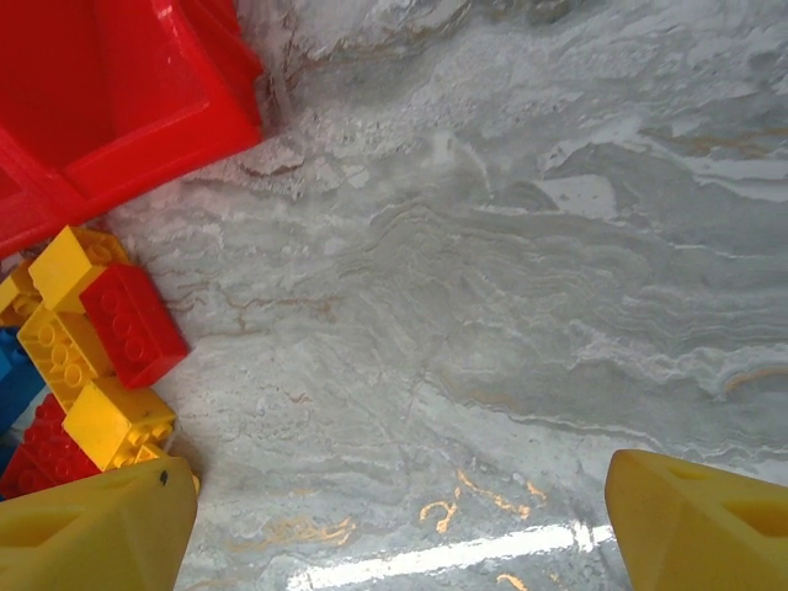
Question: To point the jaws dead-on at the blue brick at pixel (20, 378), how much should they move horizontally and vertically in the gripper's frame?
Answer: left 8.8 inches and down 3.7 inches

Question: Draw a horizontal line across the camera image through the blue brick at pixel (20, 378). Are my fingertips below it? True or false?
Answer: true

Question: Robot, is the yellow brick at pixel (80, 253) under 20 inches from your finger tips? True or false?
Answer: true

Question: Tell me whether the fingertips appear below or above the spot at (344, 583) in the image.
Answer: above

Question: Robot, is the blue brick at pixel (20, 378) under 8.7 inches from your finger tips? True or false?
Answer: false

